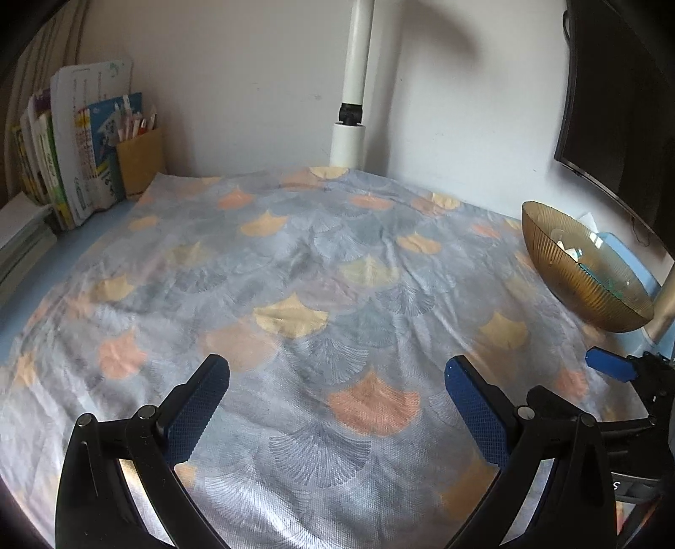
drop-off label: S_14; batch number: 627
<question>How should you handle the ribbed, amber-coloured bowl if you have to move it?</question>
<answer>Grip it gently and keep it level.</answer>
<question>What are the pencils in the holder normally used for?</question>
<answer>They are normally used for writing or drawing.</answer>
<question>How far from the camera would you say the white lamp post at (352, 106) is? (Unit: inches) A rough figure will do.</question>
<answer>11</answer>
<question>Report the point-to-point distance between the tan pen holder at (139, 161) and the white lamp post at (352, 106). (Unit: inches) A rough figure will do.</question>
<answer>14</answer>
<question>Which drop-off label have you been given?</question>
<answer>The drop-off label is S_14.</answer>
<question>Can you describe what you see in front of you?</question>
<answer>A table covered with a grey cloth with a scalloped pattern in orange and yellow, with books and a pencil holder on the left, a white pole at the back, and an amber bowl and a dark screen on the right.</answer>
